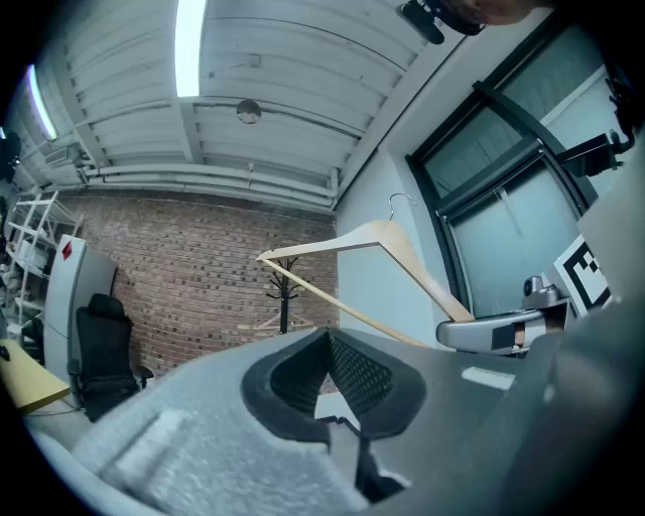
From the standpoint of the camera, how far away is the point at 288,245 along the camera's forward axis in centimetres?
168.2

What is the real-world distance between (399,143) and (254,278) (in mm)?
1899

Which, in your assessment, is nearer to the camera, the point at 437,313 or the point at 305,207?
the point at 437,313

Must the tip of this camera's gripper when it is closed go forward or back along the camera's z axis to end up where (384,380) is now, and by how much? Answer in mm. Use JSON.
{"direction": "back", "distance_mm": 58}

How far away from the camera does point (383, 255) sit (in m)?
1.125

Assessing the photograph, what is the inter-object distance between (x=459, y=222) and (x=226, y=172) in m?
2.026

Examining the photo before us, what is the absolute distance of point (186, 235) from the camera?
4.231ft

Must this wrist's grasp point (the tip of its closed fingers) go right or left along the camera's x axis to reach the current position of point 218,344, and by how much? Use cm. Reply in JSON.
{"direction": "left", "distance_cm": 96.5}

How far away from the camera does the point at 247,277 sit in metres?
1.409

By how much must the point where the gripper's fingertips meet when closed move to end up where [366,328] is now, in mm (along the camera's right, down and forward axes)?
(351, 551, 1072)

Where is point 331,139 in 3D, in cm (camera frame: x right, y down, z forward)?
(7.9, -121.9, 135.9)

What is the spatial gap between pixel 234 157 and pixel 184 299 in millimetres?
1629

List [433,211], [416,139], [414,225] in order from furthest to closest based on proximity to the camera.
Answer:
[416,139] > [433,211] > [414,225]

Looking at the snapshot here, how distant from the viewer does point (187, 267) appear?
120.9 centimetres

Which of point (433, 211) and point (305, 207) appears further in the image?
point (305, 207)

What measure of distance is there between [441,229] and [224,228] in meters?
1.983

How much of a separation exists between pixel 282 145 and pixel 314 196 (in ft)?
2.184

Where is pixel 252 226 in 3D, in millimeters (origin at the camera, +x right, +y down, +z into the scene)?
(-796, -337, 1599)

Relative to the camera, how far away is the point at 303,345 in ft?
0.251

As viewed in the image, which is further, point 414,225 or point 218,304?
point 218,304

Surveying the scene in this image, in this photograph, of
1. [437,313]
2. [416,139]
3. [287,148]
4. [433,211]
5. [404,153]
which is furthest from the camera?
[287,148]

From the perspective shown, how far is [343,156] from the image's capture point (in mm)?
1550

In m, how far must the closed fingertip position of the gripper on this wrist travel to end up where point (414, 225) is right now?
0.939

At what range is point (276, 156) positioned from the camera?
1523 millimetres

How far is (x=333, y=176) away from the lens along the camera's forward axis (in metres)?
1.690

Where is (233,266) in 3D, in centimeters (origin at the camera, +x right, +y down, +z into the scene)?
(-90.0, 10.4, 138.9)

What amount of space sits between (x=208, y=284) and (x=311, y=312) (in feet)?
3.514
